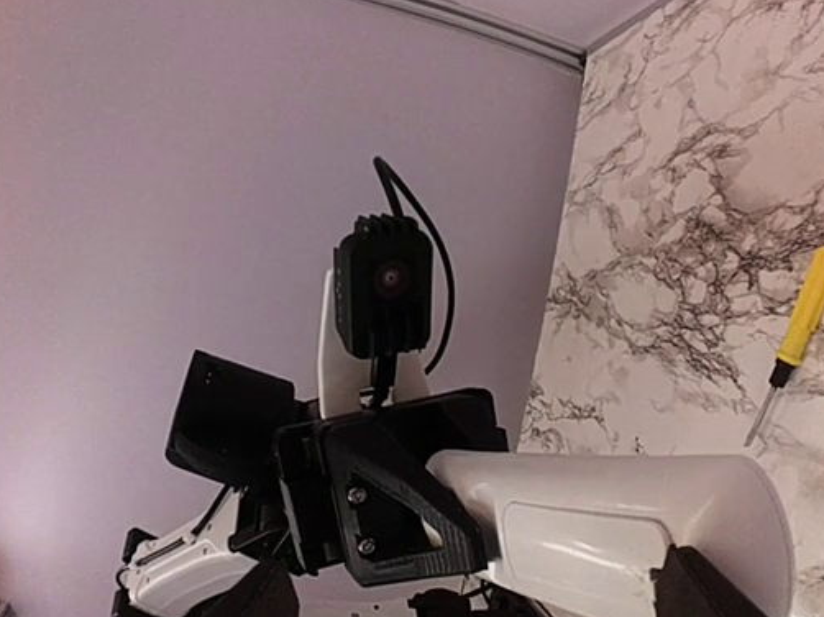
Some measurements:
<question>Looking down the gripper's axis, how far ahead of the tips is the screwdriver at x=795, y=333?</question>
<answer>Approximately 8.8 in.</answer>
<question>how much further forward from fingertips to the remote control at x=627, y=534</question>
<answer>Approximately 0.6 in.</answer>
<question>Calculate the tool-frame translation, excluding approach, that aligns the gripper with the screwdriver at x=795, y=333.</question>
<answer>8.5 in to the right, then 3.0 in down.</answer>
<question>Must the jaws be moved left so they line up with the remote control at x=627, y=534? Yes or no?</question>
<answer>No.</answer>
